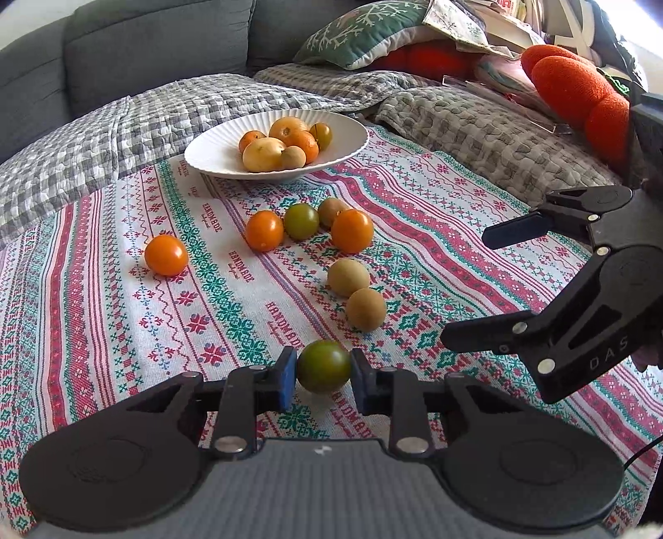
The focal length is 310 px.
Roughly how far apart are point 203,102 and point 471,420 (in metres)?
0.523

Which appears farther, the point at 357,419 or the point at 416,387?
the point at 357,419

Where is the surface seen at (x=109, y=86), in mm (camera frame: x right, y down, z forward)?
(-595, -552, 571)

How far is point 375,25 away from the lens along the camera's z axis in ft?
1.506

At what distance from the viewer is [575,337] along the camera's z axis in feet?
0.279

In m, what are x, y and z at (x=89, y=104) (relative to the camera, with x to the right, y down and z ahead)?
(-0.662, -0.510, 0.575)

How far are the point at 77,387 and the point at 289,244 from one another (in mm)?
202

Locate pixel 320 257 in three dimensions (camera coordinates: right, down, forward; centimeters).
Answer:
(-0.2, -2.1, 24.4)

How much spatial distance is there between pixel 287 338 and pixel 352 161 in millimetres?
251

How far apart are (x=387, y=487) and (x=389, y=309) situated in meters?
0.163

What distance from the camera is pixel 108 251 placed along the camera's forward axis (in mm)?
242

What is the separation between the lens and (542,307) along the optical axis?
19.7 centimetres

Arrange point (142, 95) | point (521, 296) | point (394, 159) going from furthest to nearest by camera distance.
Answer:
point (142, 95) → point (394, 159) → point (521, 296)

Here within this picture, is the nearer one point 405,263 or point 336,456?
point 336,456

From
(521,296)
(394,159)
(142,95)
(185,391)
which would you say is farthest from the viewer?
(142,95)

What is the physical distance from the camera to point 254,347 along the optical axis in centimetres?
18.9

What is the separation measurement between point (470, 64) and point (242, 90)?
0.499 meters

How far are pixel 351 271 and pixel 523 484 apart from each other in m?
0.170

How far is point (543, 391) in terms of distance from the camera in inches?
3.42

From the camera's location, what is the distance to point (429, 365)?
174 mm

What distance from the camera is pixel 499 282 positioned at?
216mm

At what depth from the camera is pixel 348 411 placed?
0.517 ft

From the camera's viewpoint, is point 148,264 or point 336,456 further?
point 148,264
